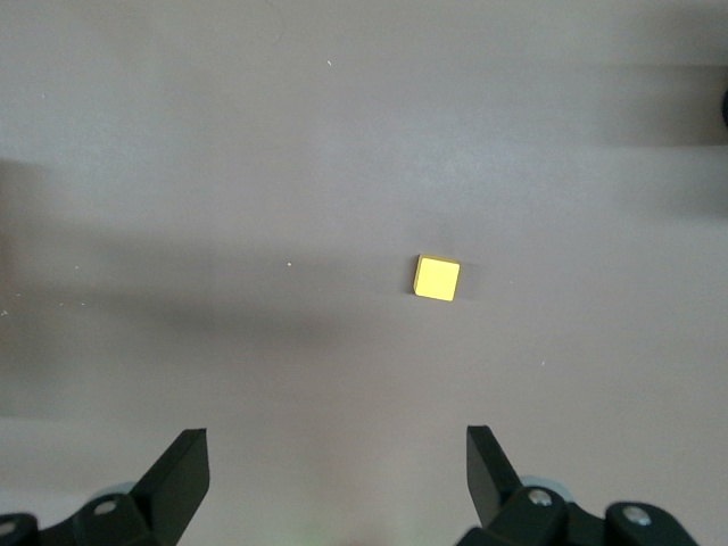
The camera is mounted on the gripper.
Find the real distance, not the image one, between the yellow block located at <438, 279> and the spot at <694, 273>. Reply in plain English.

The yellow block located at <438, 279> and the spot at <694, 273> sit about 36.4 cm from each other.

How far is the spot at <339, 129> to the spot at <90, 101>? Reply in plain English.

As the crow flies, the spot at <339, 129> to the spot at <90, 101> is 34.4 cm.

Guess how far the spot at <563, 147> is from the lens. Reply in plain English.

As far as I can tell, the spot at <563, 147> is 58.5 cm from the camera.

The yellow block located at <438, 279> — depth? Reply in plain English.

The yellow block located at <438, 279> appears at a camera distance of 57.3 cm.

Estimate how far from the lens the spot at <667, 303> is. Reply in plain English.

The image puts the spot at <667, 303> at a depth of 61.4 cm.

Camera distance of the spot at <90, 101>? Reply in plain English.

The z-distance from the camera to the spot at <90, 101> is 59.7 cm.

Is the spot at <339, 129> less than 90 cm away from where the picture was taken? (yes/no)

Yes.

Compute the norm of the vector from the spot at <667, 303> to the spot at <563, 147>. Reply in plain English.

The segment joining the spot at <667, 303> and the spot at <563, 147> has a length of 26.6 cm.

